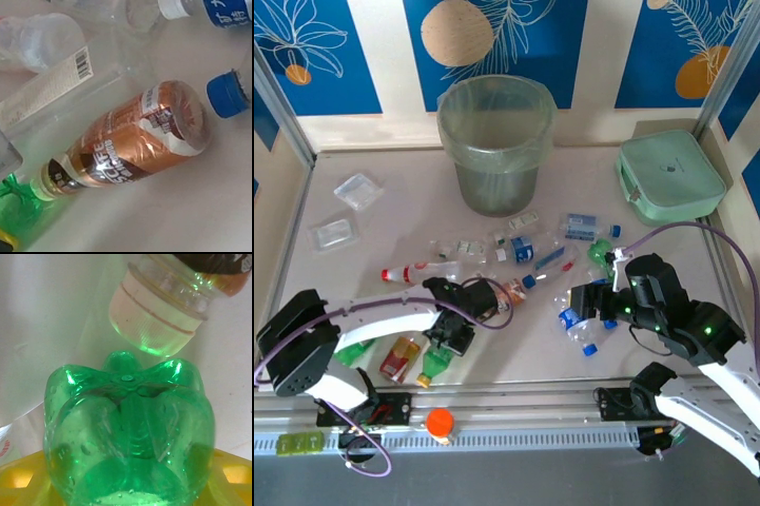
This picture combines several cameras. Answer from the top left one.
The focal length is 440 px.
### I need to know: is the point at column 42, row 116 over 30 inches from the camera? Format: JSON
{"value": false}

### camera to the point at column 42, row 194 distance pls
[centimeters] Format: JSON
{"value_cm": 38.2}

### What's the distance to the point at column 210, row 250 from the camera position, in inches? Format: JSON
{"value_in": 12.1}

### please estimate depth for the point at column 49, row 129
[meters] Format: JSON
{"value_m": 0.375}

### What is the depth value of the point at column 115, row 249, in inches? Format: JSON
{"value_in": 13.9}

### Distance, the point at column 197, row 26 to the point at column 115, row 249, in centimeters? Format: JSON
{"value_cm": 20.0}

